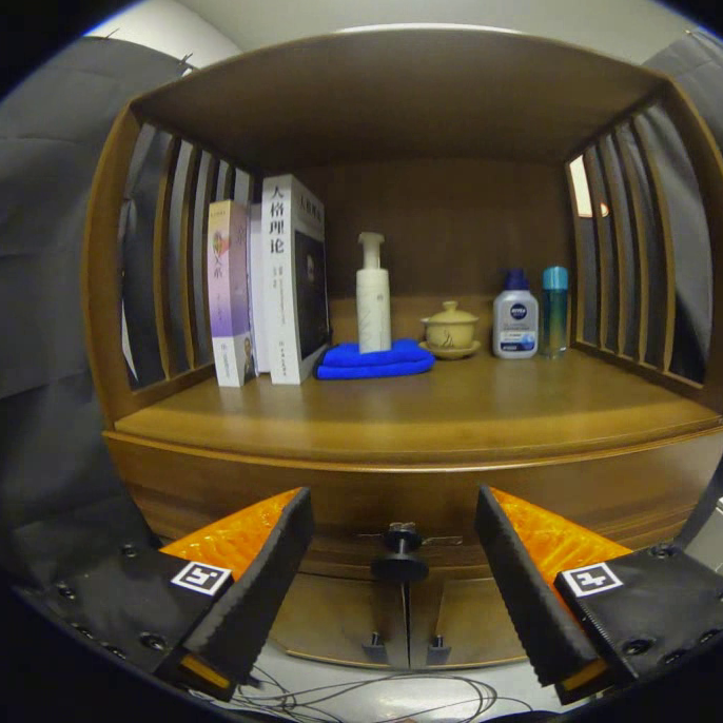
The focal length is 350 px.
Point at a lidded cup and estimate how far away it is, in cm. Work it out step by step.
Location: (450, 330)
Edges: (424, 331), (476, 329)
Span in the image = √((476 − 424)² + (331 − 329)²) = 52 px
True span ≈ 6.8 cm
Depth = focal length × true span ÷ span in the image = 350 × 6.8 ÷ 52 = 45.8 cm
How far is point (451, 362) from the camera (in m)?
0.440
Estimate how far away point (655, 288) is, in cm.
28.5
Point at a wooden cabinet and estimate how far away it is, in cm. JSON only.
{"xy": [416, 458], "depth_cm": 20.4}
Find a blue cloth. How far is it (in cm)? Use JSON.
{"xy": [373, 360], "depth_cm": 38.4}
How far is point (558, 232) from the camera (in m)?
0.490
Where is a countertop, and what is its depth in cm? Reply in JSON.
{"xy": [447, 406], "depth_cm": 28.3}
